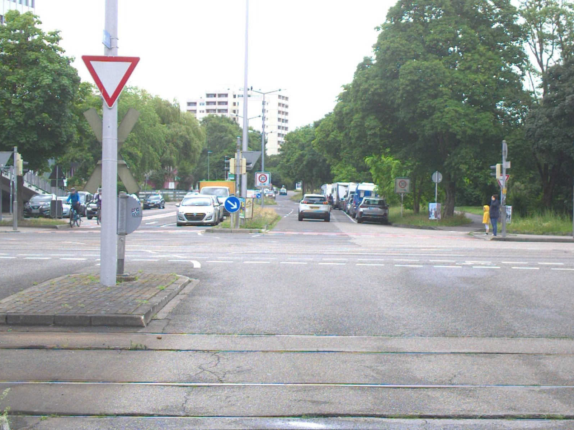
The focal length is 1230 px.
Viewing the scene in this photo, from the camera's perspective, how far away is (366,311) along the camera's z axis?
15237mm

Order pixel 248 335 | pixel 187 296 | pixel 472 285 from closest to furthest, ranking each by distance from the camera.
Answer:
pixel 248 335, pixel 187 296, pixel 472 285

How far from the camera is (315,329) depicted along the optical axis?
13.7 m

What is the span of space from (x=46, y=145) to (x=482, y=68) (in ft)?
81.4

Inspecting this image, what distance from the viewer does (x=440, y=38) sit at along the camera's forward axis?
216 feet

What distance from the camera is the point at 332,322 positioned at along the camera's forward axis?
47.1 ft

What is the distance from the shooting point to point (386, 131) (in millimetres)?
66632

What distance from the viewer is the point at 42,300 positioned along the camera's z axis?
1525 cm

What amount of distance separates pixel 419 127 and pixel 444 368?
59.8m

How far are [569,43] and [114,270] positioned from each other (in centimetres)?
5100

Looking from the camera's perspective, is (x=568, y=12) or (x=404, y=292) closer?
(x=404, y=292)

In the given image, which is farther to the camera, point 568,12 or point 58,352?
point 568,12

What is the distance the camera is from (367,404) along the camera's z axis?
8966 millimetres

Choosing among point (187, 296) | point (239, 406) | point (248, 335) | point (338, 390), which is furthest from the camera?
point (187, 296)

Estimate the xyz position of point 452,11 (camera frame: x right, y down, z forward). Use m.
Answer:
(9.09, -11.11, 67.49)

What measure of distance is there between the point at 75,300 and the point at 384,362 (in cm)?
538

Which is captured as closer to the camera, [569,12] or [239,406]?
[239,406]

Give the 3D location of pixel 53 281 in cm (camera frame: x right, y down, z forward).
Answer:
(-350, 99, 1846)

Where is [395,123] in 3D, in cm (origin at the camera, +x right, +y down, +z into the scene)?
(616, -515, 6951)

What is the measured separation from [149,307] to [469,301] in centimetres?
454

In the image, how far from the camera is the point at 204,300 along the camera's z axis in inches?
639

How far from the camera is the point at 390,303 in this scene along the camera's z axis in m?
16.1

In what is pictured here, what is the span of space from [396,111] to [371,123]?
3.64 metres
